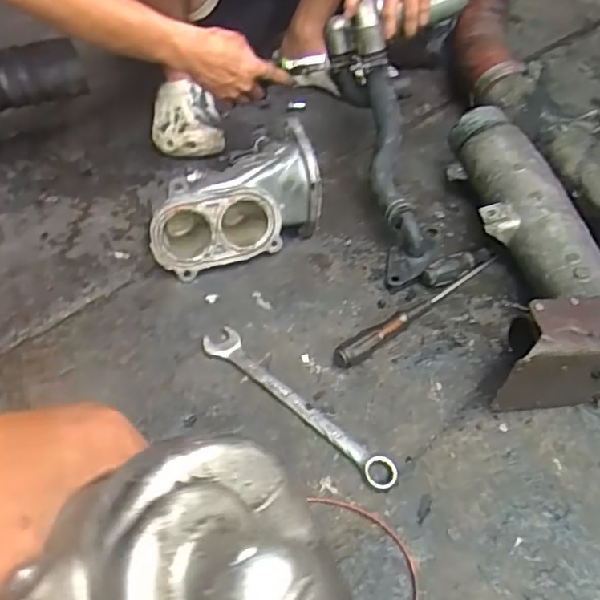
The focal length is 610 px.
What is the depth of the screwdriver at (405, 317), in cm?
74.8
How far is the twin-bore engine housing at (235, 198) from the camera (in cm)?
81.6
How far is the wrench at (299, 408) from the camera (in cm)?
66.3
